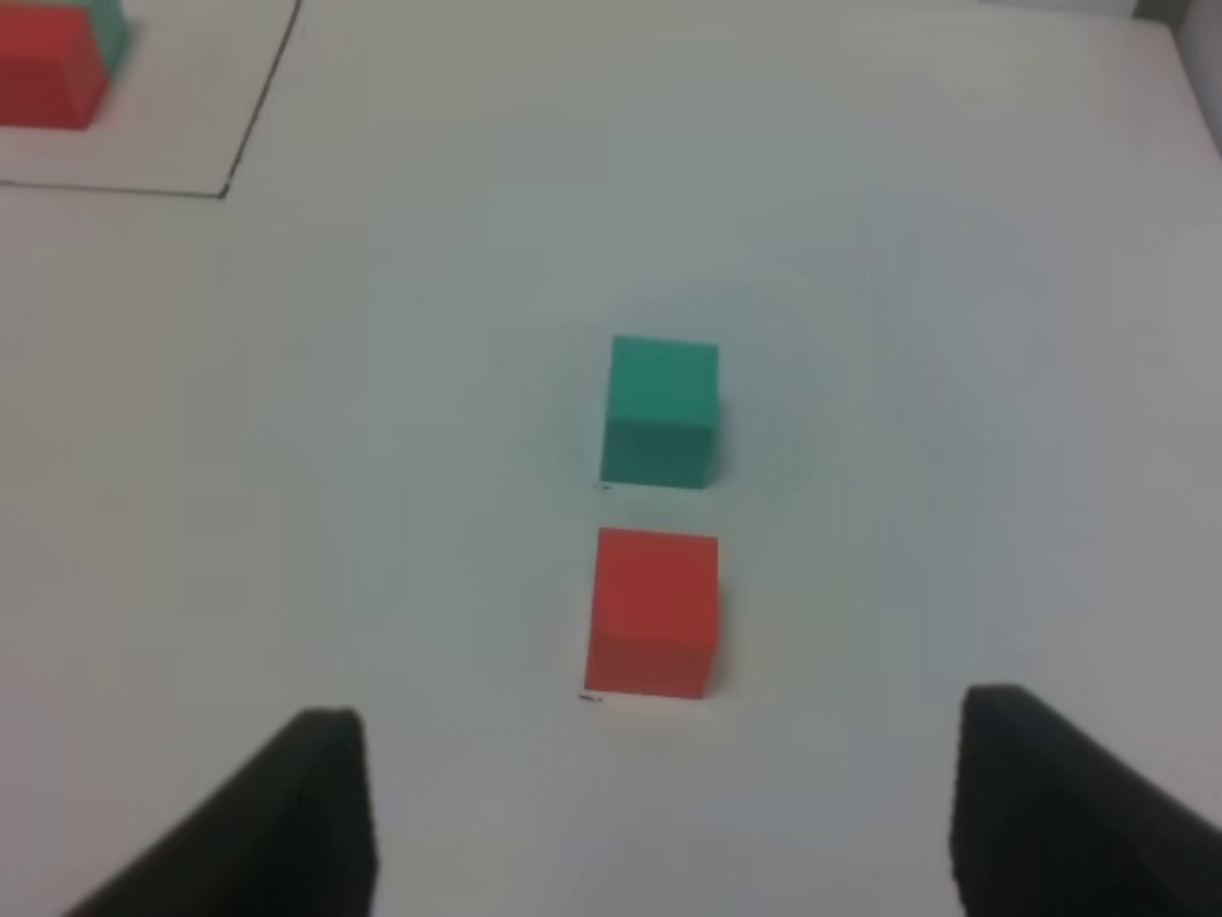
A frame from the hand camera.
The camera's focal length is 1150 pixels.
Report the depth value at the red block at pixel (655,577). (in centimetres) A rough figure will do. Reply in plain English.
About 37 centimetres from the camera.
In the real world, how wide is the red block at pixel (655,577)? (in centimetres) A rough figure will do. Reply in plain English.
Best guess: 4 centimetres.
From this photo, how wide is the teal cube at pixel (659,434)? (in centimetres) A rough figure will do. Reply in plain English.
Just about 4 centimetres.
Need the closer of the teal block at pixel (111,33) and the teal cube at pixel (659,434) to the camera. Reply in plain English.
The teal cube is the nearer one.
Find the real distance, not the image one, between the teal cube at pixel (659,434) and the red block at pixel (655,577). (in centimetres) A rough figure will do. Reply in plain English.
It's about 7 centimetres.
